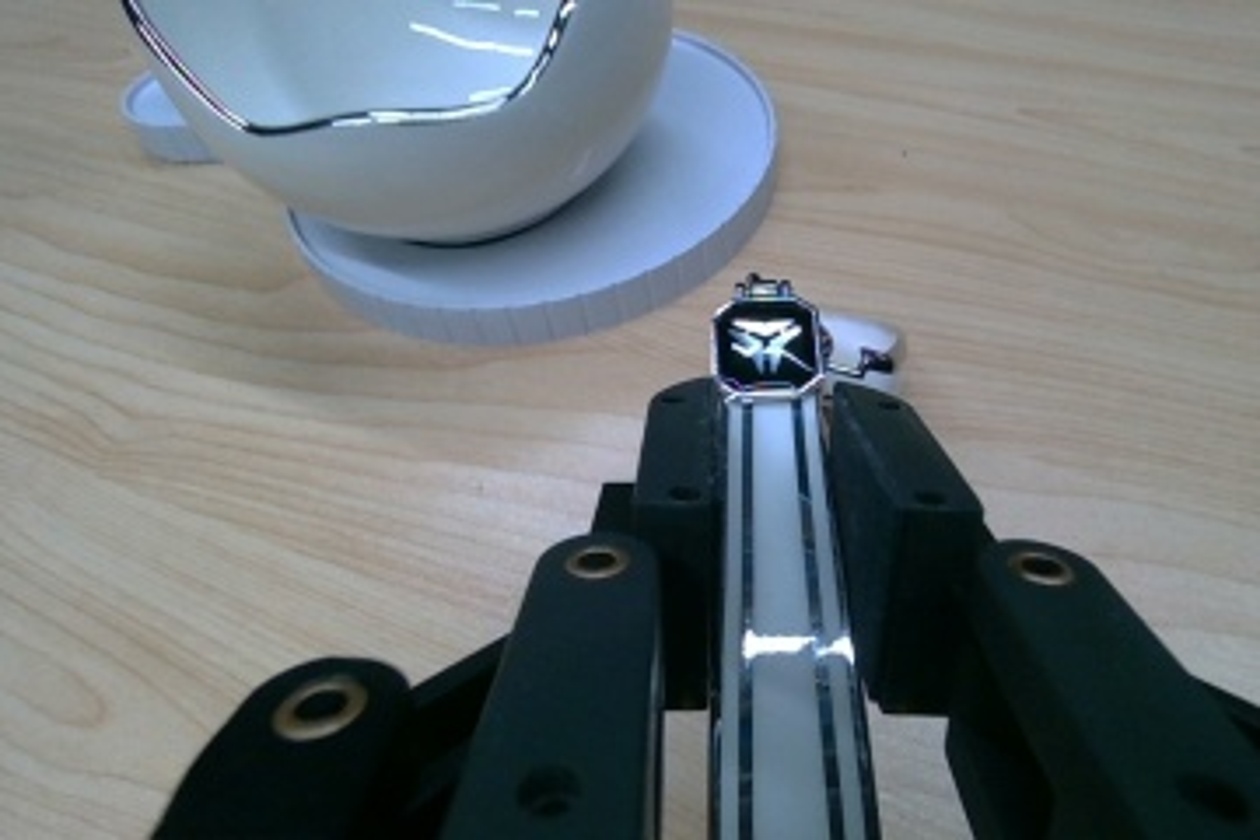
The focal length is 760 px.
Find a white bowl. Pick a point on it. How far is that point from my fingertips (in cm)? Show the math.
Where the fingertips would meet: at (772, 464), depth ≈ 11.2 cm
White bowl: at (421, 117), depth ≈ 16.9 cm
Ahead = object depth − fingertip depth = 16.9 − 11.2 = 5.7 cm
Right of the fingertips ≈ -7.4 cm
Down from the fingertips ≈ -7.4 cm
Distance = √(ahead² + right² + down²) = √(5.7² + (-7.4)² + (-7.4)²) = 11.9 cm
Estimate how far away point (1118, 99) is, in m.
0.281
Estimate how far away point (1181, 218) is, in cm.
24.1
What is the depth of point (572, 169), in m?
0.200
